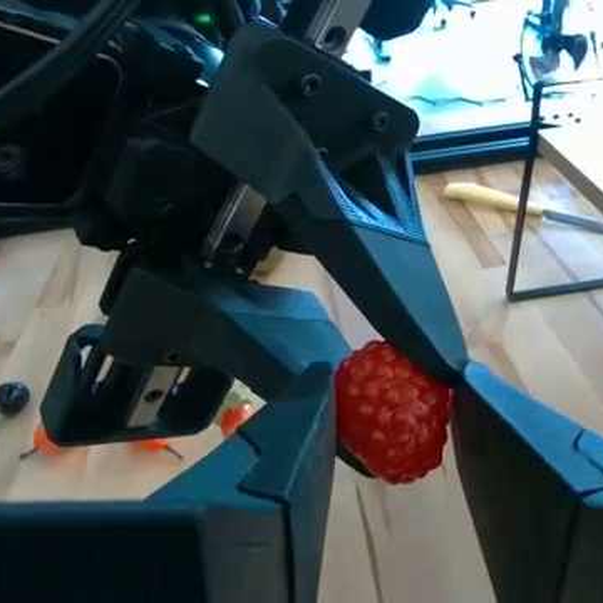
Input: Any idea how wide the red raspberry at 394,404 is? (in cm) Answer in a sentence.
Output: The red raspberry at 394,404 measures 2 centimetres across.
